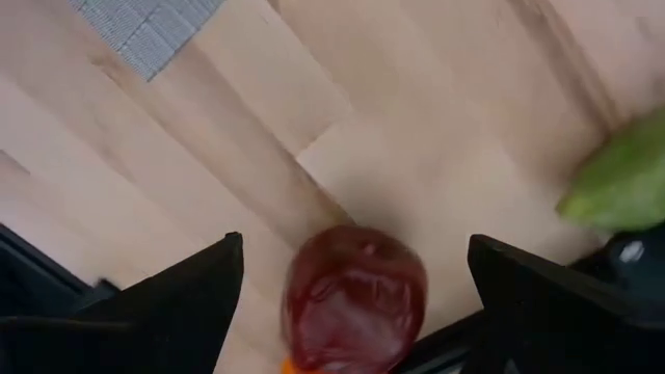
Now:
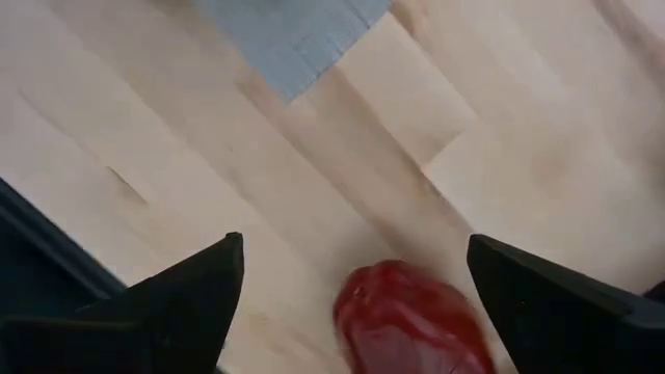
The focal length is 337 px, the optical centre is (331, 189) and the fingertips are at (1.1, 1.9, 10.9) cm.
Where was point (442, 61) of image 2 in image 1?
[311, 44]
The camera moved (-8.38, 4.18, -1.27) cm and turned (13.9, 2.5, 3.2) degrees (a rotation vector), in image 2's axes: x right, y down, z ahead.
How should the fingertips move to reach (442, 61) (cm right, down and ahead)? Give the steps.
Match in image 1: (311, 44)
Lens distortion: small
Without the rotation = (311, 44) rotated by (-13.9, -2.5, -3.2) degrees = (293, 135)
Parallax in x = 293 - 442 = -149 px
Pixels from centre = 293 - 331 = -38 px
Depth = (focal length × move right - pixels from centre × move ahead) / parallax = (337 × (-8.38) - (-38) × (-1.27)) / (-149) = (-2824.06 - 48.26) / (-149) = -2872.32 / (-149) = 19.3 cm
Right of the camera = (x - centre x) × depth / focal length = (442 - 331) × 19.3 / 337 = 6.4 cm
Down from the camera = (y - centre y) × depth / focal length = (61 - 189) × 19.3 / 337 = -7.3 cm
Offset = (right, down, depth) - fingertips = (6.4, -7.3, 19.3) - (1.1, 1.9, 10.9) = (5.3, -9.2, 8.4) cm
Between the fingers? no
